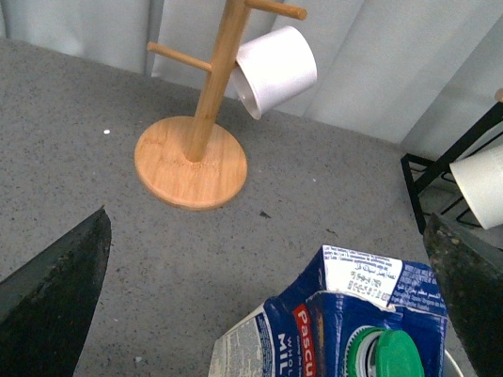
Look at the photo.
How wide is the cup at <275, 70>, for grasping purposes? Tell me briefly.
I'd estimate 8.1 cm.
